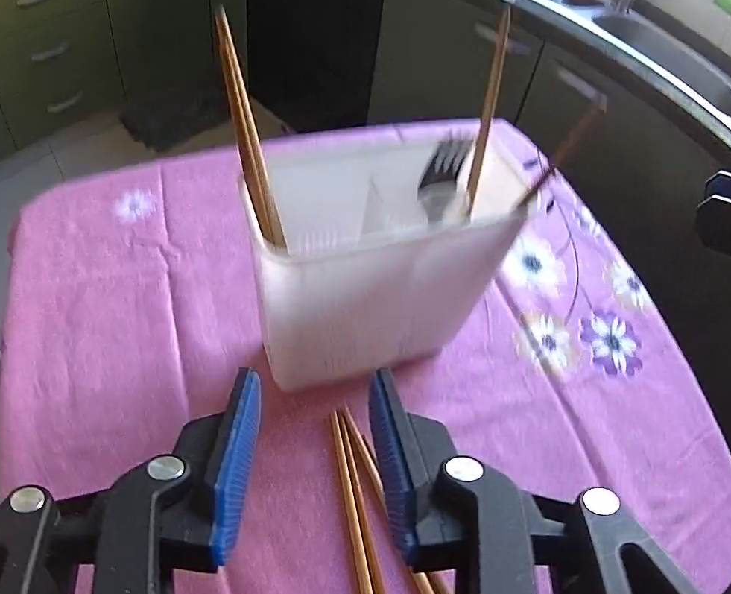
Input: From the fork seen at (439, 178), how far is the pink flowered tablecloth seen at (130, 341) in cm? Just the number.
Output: 24.6
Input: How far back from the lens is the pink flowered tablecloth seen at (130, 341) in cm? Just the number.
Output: 31.0
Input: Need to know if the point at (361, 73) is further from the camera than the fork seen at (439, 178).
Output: Yes.
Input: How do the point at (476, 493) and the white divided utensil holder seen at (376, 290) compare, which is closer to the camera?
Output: point at (476, 493)
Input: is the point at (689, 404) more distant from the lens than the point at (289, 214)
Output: Yes.
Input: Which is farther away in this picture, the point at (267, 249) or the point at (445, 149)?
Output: point at (445, 149)
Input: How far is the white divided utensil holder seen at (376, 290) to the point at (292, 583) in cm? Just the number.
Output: 18.5
